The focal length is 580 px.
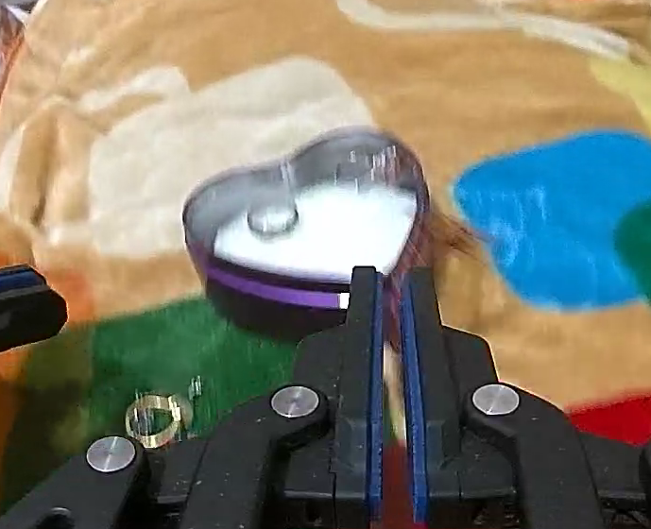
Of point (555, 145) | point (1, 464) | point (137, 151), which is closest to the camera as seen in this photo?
point (1, 464)

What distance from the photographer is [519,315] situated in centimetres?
20.3

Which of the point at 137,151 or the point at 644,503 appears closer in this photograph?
the point at 644,503

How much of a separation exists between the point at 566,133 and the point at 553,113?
0.050 ft

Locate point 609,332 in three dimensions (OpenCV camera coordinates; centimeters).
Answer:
(9.7, 2.7, 18.6)

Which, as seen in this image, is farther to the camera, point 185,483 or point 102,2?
point 102,2

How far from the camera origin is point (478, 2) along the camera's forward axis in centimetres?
38.0

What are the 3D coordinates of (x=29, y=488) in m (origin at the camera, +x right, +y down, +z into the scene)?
(-0.109, 0.088, 0.187)

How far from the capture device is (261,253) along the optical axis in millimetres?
226

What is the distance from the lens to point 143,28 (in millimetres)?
403

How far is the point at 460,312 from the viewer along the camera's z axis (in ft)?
0.697

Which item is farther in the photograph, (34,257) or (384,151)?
(34,257)

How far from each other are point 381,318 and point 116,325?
6.82 inches

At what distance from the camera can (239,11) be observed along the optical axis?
377 millimetres

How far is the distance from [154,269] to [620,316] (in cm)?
19.6

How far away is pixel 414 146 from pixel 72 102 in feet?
0.837

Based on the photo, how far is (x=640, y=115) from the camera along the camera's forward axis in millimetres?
257

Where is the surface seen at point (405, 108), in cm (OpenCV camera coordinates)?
(4.3, -8.3, 30.1)

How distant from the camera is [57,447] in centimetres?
20.1

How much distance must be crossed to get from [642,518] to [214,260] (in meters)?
0.172

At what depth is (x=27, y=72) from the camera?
1.926 ft

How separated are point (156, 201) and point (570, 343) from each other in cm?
21.4

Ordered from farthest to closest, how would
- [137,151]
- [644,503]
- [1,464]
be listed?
[137,151] → [1,464] → [644,503]
